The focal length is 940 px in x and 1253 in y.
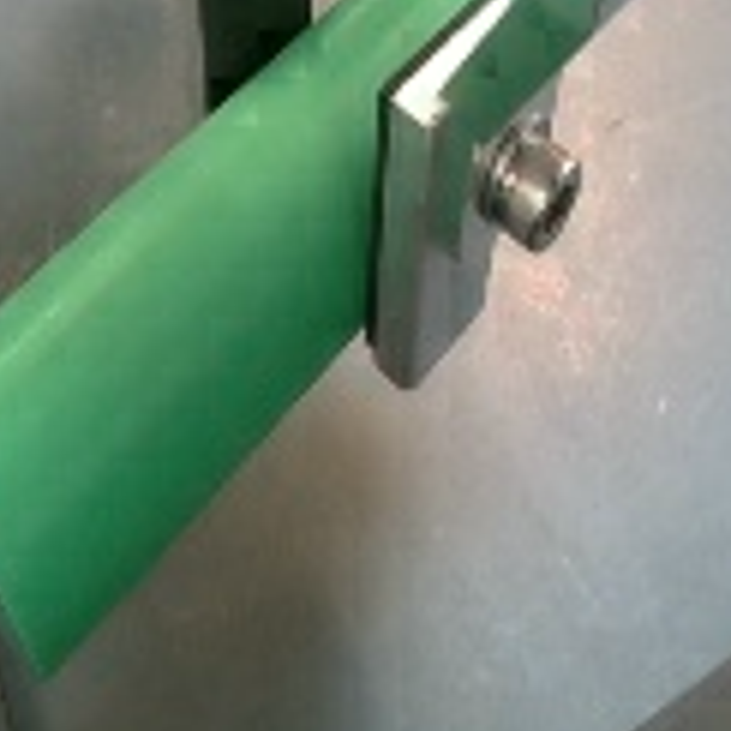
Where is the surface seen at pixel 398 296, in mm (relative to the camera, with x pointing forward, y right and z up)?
(133, 4, 7)

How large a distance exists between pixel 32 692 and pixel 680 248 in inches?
6.51

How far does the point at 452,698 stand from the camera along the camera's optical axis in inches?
6.92

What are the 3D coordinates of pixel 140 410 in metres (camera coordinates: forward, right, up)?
(0.117, -0.029, -0.004)

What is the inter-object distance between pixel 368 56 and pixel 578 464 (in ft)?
0.30

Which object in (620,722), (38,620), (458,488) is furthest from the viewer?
(458,488)

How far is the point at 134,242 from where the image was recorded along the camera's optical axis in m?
0.12

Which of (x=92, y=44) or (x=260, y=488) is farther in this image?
(x=92, y=44)

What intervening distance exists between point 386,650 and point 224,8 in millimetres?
93

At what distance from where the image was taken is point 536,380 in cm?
21.1

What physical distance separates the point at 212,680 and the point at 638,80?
16.7 centimetres

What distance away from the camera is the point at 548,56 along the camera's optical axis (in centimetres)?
12.0

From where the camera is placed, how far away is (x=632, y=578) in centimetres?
19.0

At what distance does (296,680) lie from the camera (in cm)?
17.4

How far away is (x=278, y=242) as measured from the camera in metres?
0.13

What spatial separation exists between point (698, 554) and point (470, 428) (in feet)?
0.16

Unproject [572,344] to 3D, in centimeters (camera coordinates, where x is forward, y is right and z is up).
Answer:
(21.6, 4.6, 0.3)

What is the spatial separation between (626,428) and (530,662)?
1.91 inches

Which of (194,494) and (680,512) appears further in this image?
(680,512)

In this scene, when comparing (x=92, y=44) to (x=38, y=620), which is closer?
(x=38, y=620)

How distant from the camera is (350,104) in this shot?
13.7 cm

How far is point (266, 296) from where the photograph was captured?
127mm

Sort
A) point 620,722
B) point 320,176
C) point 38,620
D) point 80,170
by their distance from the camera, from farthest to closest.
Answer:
point 80,170 > point 620,722 > point 320,176 > point 38,620
